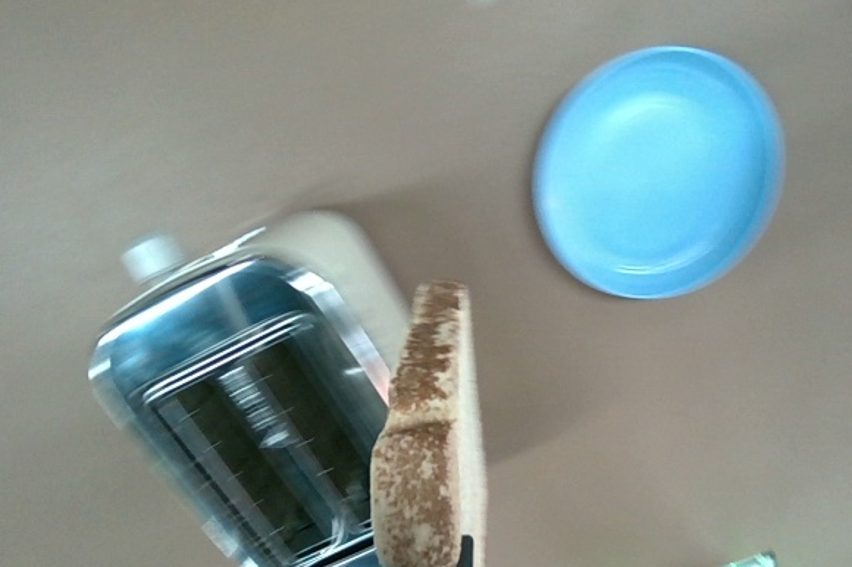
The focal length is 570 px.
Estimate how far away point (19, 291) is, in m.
0.481
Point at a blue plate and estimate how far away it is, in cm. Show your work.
Pixel: (658, 171)
Edges: (658, 47), (658, 298)
Size in the image = 298 - 47 = 251 px
Actual size ≈ 20.1 cm
Depth = focal length · actual size / size in the image = 570 · 20.1 / 251 = 45.6 cm
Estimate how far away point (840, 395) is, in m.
0.580
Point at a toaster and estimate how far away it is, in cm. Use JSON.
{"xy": [246, 420], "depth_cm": 34.4}
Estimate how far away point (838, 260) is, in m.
0.526
